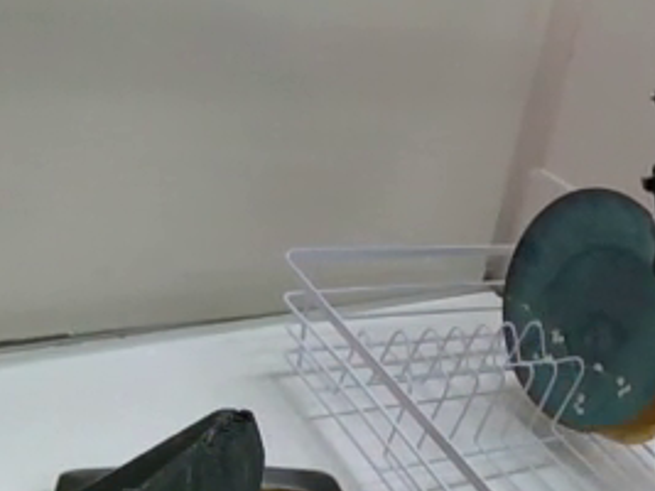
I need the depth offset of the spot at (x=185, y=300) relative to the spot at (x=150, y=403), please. About 14.2 centimetres.
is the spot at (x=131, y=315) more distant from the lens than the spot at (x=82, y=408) Yes.
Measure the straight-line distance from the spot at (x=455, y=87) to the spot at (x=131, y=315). About 39.7 centimetres.
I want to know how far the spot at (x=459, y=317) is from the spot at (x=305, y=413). About 29.1 centimetres.
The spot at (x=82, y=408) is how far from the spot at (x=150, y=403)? About 5.1 centimetres.
